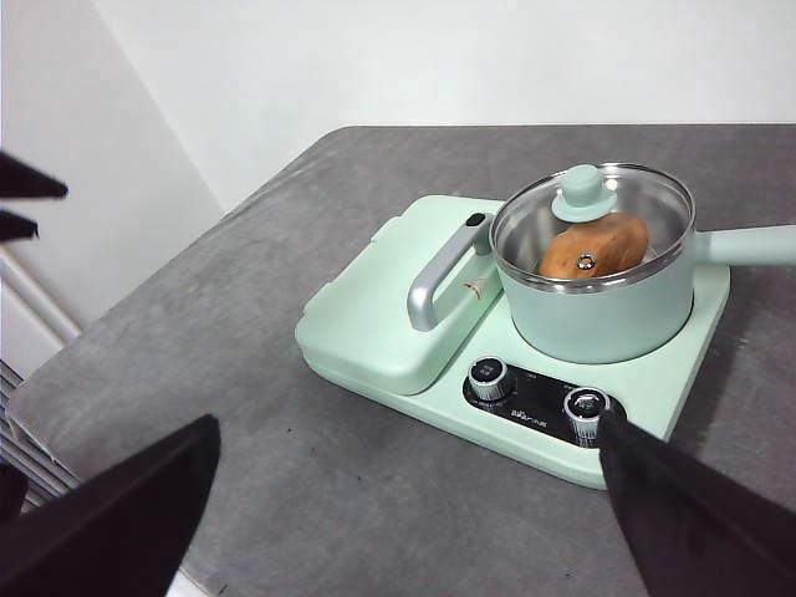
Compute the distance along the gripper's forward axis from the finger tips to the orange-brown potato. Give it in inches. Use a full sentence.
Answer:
To be level with the orange-brown potato, the gripper must still advance 12.6 inches.
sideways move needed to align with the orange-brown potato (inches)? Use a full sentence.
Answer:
I need to move sideways to line up with the orange-brown potato, and the move is 6.4 inches right.
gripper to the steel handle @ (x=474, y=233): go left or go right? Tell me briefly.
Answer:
The steel handle @ (x=474, y=233) is positioned to the gripper's right.
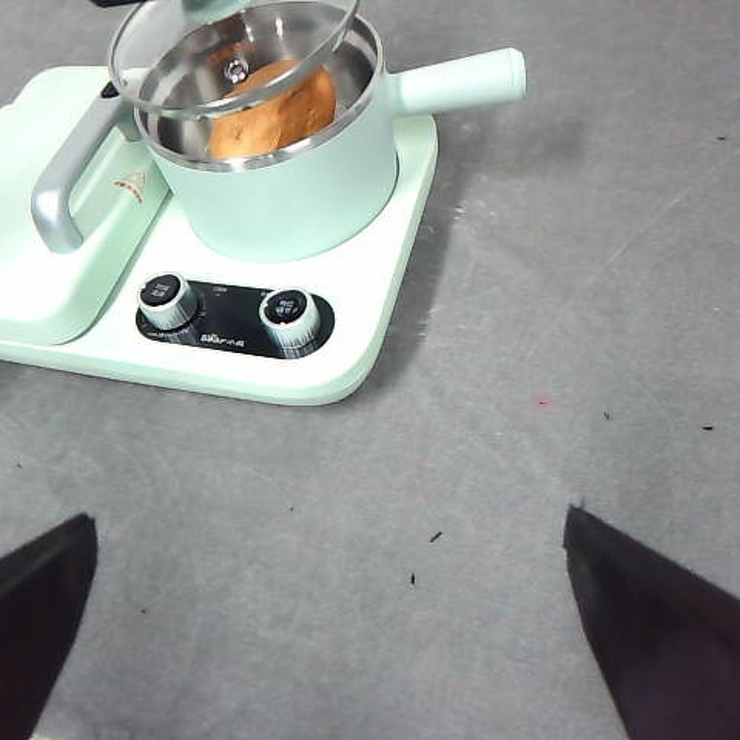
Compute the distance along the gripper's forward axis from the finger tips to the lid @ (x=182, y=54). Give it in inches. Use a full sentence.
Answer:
To be level with the lid @ (x=182, y=54), the gripper must still advance 14.9 inches.
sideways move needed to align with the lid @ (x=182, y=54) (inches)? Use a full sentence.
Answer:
I need to move sideways to line up with the lid @ (x=182, y=54), and the move is 3.7 inches left.
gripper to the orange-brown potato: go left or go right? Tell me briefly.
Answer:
The orange-brown potato is positioned to the gripper's left.
